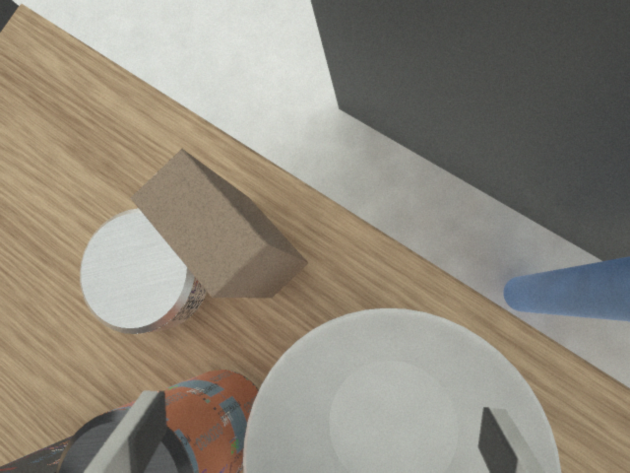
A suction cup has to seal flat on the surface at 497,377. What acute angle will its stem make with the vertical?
69 deg.
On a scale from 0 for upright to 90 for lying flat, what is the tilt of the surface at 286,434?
32 deg.
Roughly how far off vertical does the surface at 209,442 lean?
0 deg.
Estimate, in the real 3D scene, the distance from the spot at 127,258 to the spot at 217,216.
11.9cm.
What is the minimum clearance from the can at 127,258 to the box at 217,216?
0.9cm.
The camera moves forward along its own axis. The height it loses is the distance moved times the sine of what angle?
77 deg.
